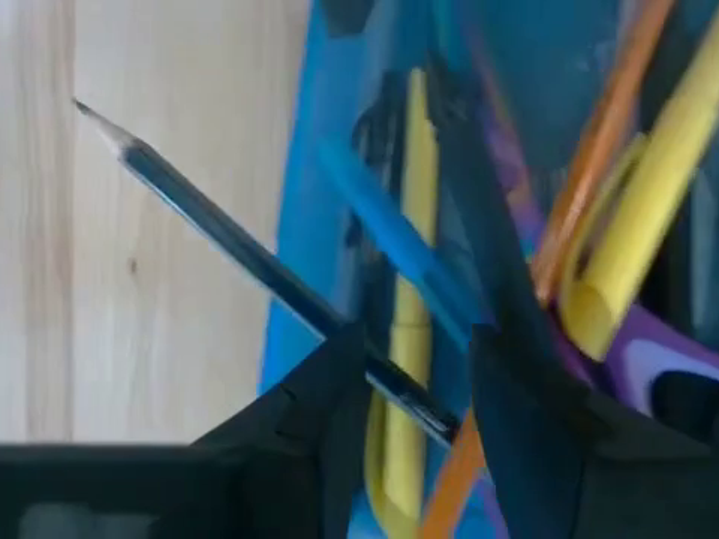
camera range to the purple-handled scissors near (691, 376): 10.7cm
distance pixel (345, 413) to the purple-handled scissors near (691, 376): 8.5cm
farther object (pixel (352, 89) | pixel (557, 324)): Pixel (352, 89)
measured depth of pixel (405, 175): 13.2cm
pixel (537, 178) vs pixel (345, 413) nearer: Pixel (345, 413)
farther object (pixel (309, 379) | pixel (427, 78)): Pixel (427, 78)
